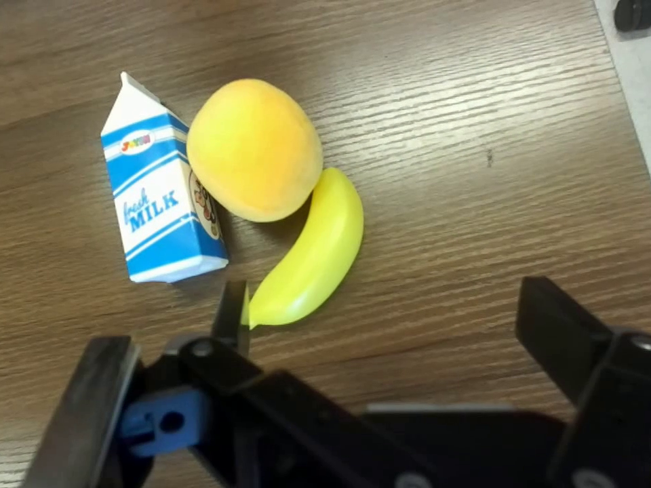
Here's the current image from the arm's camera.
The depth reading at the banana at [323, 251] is 24.7 centimeters.
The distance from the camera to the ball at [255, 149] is 21.7 centimeters.
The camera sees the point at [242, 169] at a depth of 21.9 centimeters.
